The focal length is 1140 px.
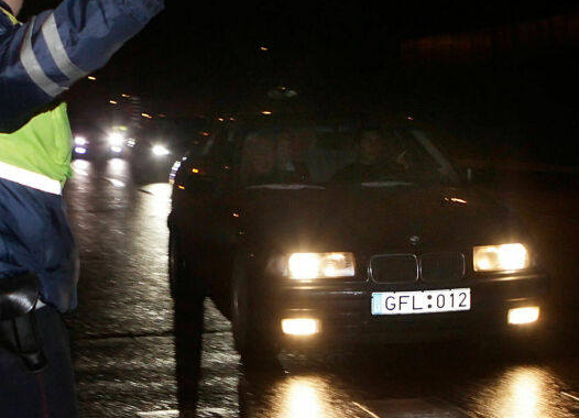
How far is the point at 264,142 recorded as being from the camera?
8500mm

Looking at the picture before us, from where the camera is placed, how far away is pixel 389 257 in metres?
6.81

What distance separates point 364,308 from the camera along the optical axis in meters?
6.73

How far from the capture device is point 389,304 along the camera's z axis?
6745 millimetres

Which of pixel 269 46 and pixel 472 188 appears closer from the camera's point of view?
pixel 472 188

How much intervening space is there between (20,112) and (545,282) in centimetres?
543

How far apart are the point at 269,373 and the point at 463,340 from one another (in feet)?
3.96

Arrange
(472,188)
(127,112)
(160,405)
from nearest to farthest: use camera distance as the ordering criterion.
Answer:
(160,405)
(472,188)
(127,112)

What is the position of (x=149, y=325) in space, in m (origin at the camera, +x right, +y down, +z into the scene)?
(-1.05, 0.87, 8.52)

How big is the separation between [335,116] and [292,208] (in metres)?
1.47

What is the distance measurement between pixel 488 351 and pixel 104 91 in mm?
44224

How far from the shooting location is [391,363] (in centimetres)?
718

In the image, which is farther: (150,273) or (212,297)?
(150,273)

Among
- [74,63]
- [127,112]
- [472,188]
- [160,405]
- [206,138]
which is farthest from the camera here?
[127,112]

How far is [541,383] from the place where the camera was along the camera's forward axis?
664cm

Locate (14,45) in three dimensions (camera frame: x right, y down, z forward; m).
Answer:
(-0.50, -0.30, 2.05)

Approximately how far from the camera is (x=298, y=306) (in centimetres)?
675

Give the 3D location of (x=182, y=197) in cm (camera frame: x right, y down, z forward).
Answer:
(-92, -10, 977)

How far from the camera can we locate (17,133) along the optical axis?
7.65 feet

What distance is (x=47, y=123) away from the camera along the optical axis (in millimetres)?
2401

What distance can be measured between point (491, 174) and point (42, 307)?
6.18m

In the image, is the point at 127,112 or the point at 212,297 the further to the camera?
the point at 127,112

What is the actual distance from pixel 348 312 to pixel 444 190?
167cm
